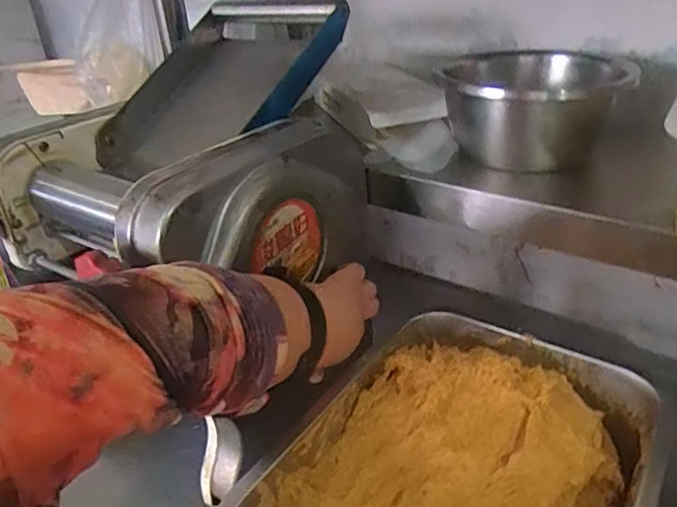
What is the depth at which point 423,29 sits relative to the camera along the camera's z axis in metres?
0.785

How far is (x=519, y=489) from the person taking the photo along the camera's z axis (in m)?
0.448

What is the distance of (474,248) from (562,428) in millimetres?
462

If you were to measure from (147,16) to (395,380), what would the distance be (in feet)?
1.992

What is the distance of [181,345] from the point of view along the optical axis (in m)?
0.287

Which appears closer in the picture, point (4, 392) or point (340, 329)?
point (4, 392)

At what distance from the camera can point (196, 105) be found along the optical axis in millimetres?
703

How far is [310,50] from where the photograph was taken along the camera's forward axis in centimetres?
54.5

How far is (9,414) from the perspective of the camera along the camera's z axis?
8.09 inches

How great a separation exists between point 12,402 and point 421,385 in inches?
15.68

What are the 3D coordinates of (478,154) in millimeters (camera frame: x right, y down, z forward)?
(147, -104, 582)

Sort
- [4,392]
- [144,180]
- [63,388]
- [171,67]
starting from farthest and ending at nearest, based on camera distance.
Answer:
[171,67]
[144,180]
[63,388]
[4,392]

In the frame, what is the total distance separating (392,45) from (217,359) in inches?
28.10

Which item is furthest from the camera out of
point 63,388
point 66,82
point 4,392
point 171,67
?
point 66,82

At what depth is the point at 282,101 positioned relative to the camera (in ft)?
1.809

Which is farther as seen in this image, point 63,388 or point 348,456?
point 348,456

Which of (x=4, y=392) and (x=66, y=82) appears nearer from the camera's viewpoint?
(x=4, y=392)

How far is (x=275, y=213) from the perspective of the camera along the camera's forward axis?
45.1cm

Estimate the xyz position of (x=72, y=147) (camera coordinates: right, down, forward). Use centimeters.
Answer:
(-26.5, -10.5, 55.3)

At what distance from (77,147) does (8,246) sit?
0.389ft

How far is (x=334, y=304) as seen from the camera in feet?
1.576

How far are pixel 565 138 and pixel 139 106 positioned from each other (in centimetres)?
46.2

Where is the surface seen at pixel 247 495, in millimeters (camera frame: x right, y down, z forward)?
(-69, 184, 423)
